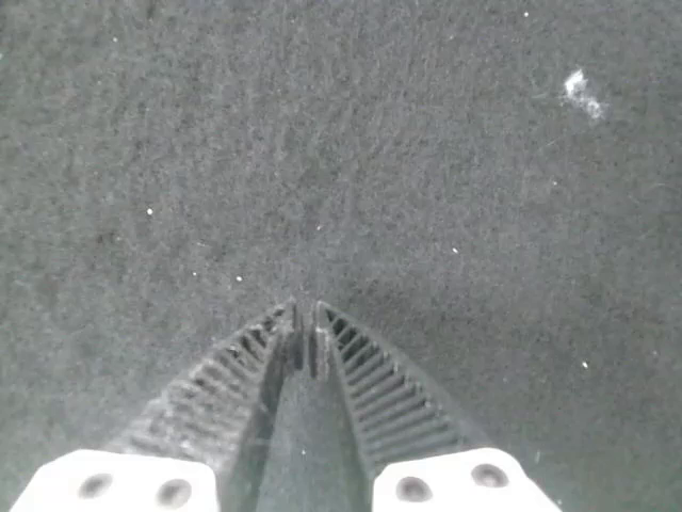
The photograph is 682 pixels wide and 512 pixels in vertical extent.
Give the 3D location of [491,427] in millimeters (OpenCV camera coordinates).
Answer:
(41, 47, 128)

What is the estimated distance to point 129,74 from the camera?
0.137 metres

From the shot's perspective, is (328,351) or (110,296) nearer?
(328,351)

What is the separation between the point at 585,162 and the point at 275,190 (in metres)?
0.085

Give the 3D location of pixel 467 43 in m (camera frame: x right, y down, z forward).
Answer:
(0.037, -0.057, 0.136)

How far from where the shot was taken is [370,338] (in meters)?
0.109

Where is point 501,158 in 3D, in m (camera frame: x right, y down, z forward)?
(0.045, -0.024, 0.131)

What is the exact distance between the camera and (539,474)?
12.6cm

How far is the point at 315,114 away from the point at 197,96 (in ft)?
0.110

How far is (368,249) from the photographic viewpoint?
0.431 ft

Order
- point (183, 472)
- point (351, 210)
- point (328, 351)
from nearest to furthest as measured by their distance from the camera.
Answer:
point (183, 472)
point (328, 351)
point (351, 210)

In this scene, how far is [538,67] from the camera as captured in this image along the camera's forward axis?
13.6 centimetres

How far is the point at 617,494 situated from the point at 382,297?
0.261ft

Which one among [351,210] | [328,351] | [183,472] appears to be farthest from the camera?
[351,210]

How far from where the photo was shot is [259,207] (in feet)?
0.437

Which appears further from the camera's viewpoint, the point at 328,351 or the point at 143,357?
the point at 143,357

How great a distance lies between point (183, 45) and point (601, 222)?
124 millimetres

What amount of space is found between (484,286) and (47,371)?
0.396ft

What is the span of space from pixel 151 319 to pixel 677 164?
150 millimetres

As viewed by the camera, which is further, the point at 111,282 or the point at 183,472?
the point at 111,282

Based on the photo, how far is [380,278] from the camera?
13.1 centimetres

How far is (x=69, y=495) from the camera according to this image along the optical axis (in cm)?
7.3

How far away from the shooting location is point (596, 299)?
12.8 centimetres
